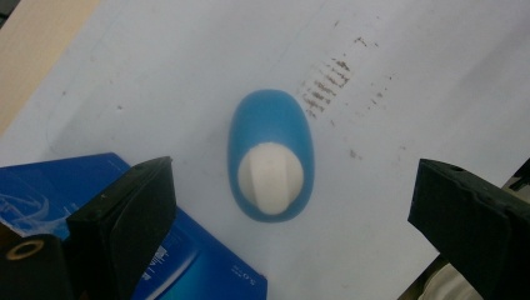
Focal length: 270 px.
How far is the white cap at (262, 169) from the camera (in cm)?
13.3
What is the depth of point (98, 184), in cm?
25.3
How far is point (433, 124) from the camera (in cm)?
31.6
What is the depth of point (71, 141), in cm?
32.8
